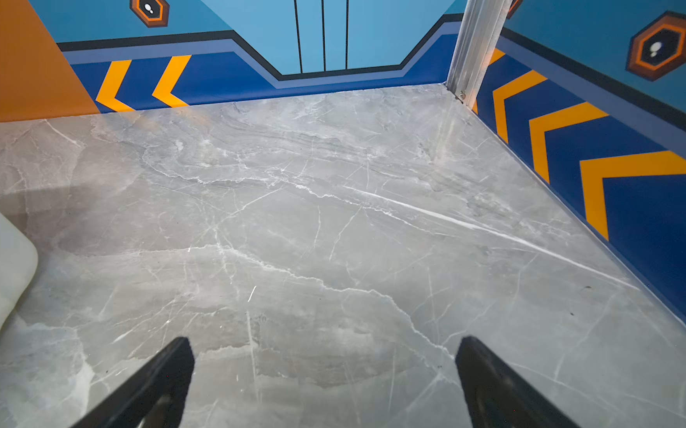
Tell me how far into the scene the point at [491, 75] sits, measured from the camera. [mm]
The point at [491, 75] sits about 402 mm away.
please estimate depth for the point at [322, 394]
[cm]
15.6 cm from the camera.
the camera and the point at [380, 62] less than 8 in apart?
no
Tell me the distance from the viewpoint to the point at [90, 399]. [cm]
Roughly 14.9 cm.
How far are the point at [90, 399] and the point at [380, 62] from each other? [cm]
About 47.5 cm, straight-line.
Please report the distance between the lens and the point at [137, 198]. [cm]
The point at [137, 198] sits about 25.0 cm away.
